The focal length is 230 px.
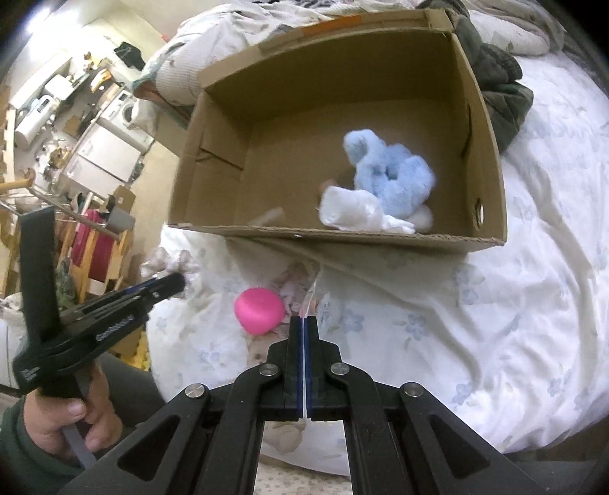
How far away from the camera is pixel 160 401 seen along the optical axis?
0.856ft

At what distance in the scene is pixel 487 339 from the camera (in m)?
0.134

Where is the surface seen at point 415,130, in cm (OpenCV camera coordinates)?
(11.9, -14.2, 19.7)

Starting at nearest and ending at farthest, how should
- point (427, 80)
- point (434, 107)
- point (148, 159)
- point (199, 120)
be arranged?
point (427, 80) < point (434, 107) < point (199, 120) < point (148, 159)

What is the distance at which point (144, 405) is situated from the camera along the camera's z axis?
242mm

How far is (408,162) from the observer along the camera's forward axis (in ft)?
0.521

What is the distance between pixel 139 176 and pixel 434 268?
2.682 m

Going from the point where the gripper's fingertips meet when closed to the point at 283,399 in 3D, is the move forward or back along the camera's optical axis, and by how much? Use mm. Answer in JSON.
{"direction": "back", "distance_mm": 61}

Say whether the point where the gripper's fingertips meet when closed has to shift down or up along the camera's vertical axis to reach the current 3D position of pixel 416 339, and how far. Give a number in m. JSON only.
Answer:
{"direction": "down", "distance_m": 0.026}

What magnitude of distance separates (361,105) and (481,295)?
9.41 inches

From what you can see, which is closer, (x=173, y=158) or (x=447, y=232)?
(x=447, y=232)

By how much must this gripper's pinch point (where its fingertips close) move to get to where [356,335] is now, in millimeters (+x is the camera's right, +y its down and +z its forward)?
(46, 25, 63)

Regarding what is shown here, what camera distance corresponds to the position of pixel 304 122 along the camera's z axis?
259mm

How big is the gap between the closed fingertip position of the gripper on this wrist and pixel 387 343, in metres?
0.091

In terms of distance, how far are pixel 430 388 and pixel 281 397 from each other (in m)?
0.147

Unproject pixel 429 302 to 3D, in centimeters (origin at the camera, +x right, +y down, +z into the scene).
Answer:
(10.3, 3.1, 16.7)

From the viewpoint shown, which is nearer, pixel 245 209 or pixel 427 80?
pixel 427 80

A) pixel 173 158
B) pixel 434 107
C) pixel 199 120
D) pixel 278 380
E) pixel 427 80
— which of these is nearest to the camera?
pixel 278 380

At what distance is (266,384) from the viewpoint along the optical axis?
7.2 centimetres

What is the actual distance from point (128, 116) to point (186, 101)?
2547 mm

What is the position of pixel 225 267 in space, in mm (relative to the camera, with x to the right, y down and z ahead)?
(-93, 4, 274)

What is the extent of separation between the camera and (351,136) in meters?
0.164

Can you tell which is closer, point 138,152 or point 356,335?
point 356,335

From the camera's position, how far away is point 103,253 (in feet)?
3.799

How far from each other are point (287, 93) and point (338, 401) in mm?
295

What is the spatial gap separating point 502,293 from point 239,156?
33.4cm

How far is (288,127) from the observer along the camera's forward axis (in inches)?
10.65
